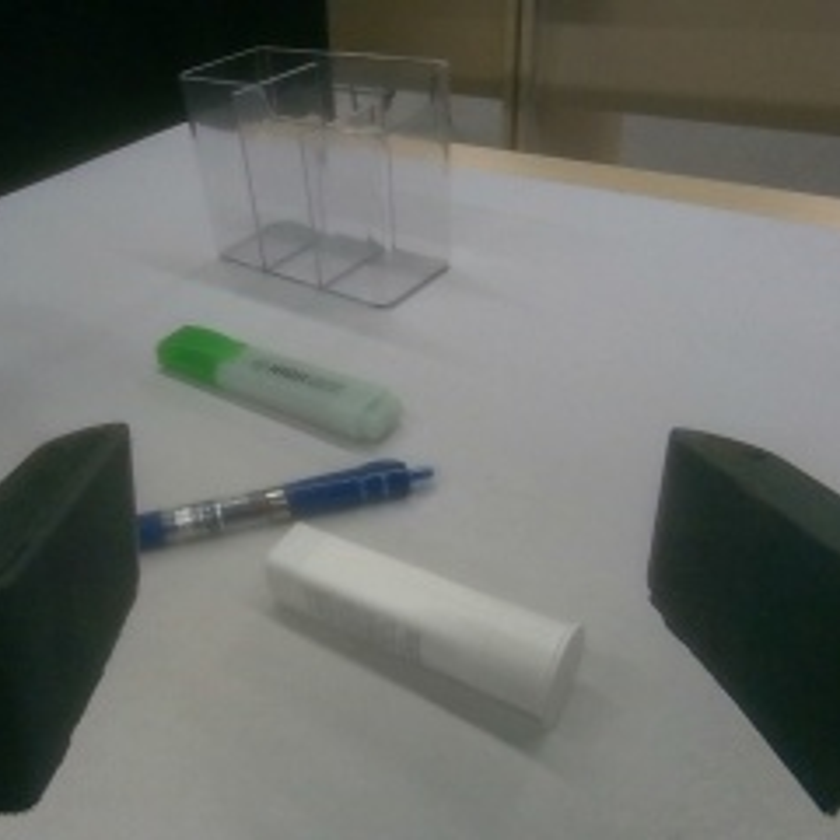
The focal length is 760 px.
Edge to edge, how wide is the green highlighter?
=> 24 millimeters
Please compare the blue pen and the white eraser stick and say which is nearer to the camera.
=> The white eraser stick
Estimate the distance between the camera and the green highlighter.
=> 310 millimeters
